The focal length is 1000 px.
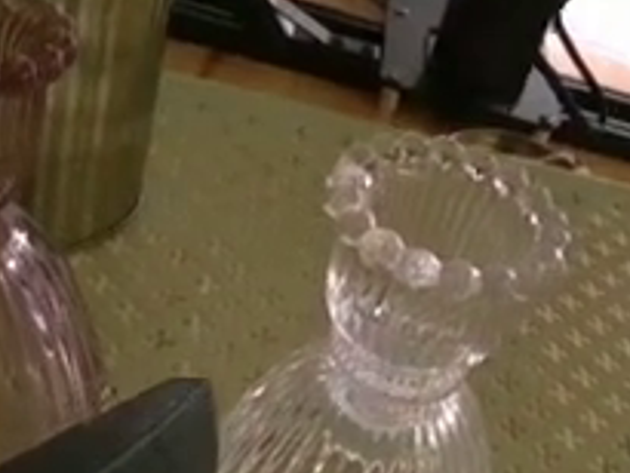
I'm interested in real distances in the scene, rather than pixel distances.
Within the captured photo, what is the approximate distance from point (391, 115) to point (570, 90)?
0.145 m

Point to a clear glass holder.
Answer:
[376,428]

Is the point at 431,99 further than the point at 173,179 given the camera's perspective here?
Yes

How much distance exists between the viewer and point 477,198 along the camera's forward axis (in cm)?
16.3

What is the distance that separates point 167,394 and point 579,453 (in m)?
0.165

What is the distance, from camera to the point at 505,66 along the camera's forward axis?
25.86 inches

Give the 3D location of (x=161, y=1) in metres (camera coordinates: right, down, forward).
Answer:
(-0.034, -0.054, 0.239)

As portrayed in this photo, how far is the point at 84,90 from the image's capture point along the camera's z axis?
236mm

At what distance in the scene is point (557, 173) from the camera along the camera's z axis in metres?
0.338

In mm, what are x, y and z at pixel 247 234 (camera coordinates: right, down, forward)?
(-17, 0, 289)

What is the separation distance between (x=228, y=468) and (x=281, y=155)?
0.500ft

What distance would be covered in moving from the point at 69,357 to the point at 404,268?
0.089 meters

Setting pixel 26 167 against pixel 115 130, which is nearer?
pixel 26 167

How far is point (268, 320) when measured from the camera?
0.264 metres

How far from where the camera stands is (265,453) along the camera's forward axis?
17.9 cm

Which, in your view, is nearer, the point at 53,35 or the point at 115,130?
the point at 53,35

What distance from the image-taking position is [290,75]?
67.1cm

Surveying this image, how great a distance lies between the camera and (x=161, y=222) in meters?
0.285
